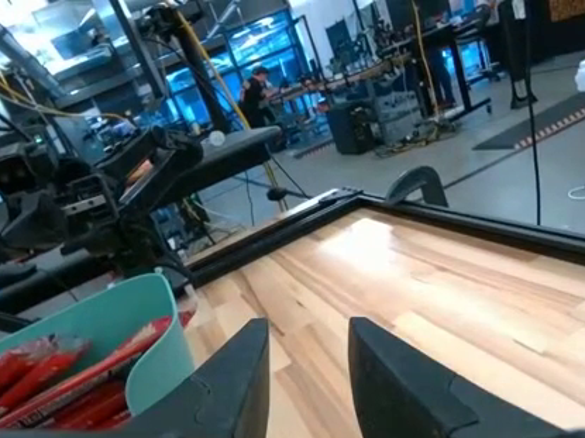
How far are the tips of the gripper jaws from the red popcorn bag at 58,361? About 299 millimeters from the red popcorn bag at 58,361.
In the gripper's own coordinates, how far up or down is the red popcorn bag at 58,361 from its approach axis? The TCP, moving up or down in gripper coordinates to center on the red popcorn bag at 58,361, needs to go 141 millimeters down.
